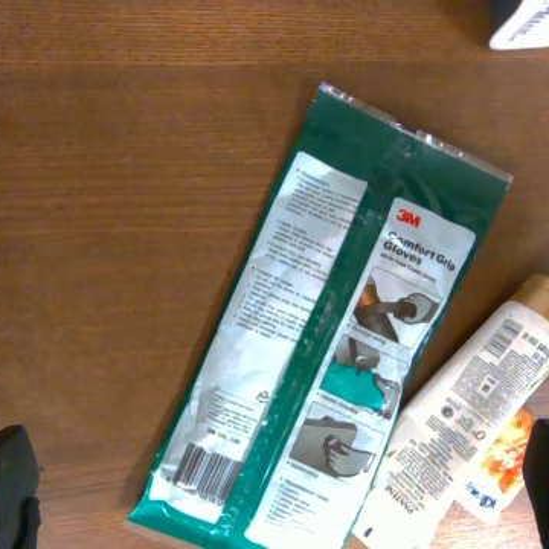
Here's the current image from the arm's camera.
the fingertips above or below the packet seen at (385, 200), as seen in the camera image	below
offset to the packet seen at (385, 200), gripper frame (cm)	6.6 to the right, 2.5 down, 23.7 forward
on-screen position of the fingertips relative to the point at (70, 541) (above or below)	above
